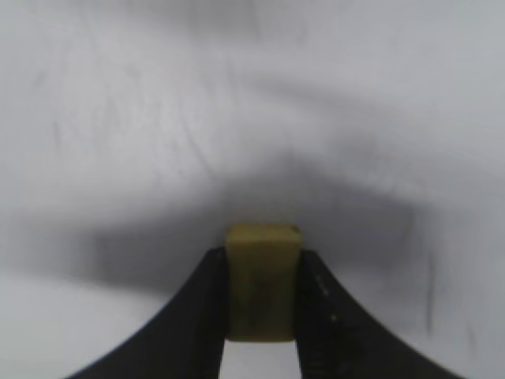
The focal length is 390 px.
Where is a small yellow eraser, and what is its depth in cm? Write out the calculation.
Location: (262, 252)
Edges: (263, 225), (263, 341)
Span in pixels = 341 - 225 = 116 px
Actual span ≈ 3.5 cm
Depth = focal length · actual span / span in pixels = 390 · 3.5 / 116 = 11.8 cm
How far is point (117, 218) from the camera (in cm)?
12.0
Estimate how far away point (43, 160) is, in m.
0.115
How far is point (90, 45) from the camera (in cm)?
10.6
